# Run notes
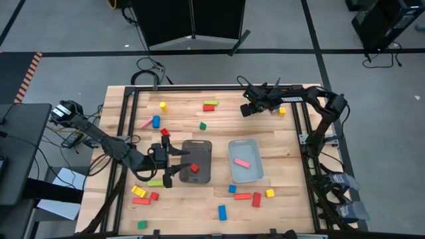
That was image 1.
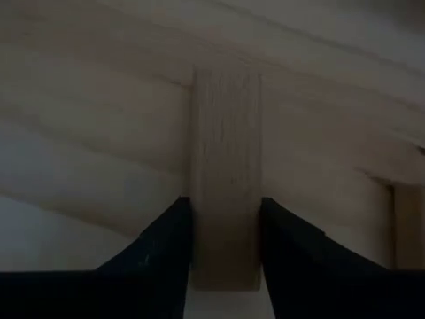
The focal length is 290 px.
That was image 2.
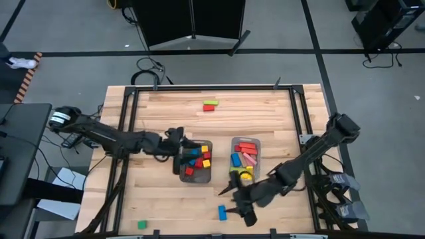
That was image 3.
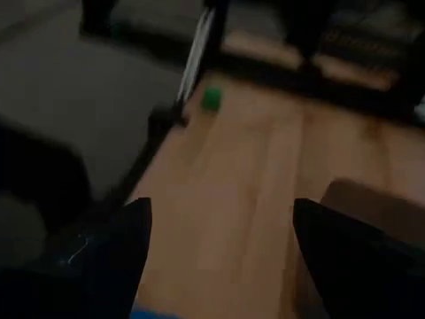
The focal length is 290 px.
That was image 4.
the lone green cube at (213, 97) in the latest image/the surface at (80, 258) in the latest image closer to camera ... surface at (80, 258) in the latest image
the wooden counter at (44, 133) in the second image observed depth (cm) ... 10
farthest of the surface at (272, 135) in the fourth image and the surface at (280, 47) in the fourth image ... surface at (280, 47) in the fourth image
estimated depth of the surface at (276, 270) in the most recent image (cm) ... 31
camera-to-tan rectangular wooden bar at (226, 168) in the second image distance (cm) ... 10
